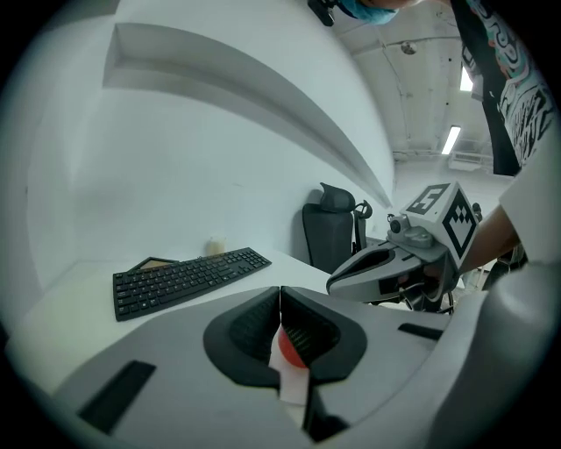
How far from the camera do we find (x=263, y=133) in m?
0.536

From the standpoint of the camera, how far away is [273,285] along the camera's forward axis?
0.357 meters

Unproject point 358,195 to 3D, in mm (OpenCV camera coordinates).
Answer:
(922, -332, 1442)

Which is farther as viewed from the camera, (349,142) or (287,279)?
(349,142)

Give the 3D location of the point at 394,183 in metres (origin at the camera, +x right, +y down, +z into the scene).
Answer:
(3.736, -1.286, 3.475)

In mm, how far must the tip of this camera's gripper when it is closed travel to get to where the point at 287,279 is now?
316

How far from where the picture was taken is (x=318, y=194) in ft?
2.869

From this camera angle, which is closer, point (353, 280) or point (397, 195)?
point (353, 280)

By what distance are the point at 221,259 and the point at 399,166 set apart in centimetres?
545.0

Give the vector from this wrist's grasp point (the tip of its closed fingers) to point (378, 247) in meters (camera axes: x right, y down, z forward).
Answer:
(0.133, -0.017, 0.056)

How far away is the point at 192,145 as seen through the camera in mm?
366

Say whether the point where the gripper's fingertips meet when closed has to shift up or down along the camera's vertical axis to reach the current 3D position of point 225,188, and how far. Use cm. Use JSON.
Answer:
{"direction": "up", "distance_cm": 18.5}

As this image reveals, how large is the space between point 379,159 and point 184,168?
7.187 feet

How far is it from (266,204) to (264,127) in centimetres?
36.5

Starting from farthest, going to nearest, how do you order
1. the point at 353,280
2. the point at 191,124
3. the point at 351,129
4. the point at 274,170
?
the point at 351,129
the point at 274,170
the point at 191,124
the point at 353,280

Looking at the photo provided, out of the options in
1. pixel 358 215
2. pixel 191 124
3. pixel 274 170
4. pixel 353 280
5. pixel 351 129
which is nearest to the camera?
pixel 353 280

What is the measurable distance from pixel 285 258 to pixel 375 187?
7.018 feet

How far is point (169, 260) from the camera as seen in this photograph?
34.7cm

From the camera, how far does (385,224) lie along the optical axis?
119.53 inches

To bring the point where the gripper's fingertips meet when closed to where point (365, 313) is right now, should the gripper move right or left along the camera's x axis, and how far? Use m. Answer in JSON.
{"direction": "right", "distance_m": 0.033}

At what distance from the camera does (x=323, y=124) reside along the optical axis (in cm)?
65.8

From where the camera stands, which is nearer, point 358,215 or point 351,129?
point 351,129

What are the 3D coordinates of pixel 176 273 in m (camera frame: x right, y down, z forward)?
(-0.257, 0.124, 0.266)

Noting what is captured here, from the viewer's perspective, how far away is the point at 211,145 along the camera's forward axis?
0.409 metres

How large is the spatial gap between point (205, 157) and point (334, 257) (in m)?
0.894

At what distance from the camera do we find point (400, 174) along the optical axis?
10.972ft

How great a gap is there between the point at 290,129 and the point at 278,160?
217mm
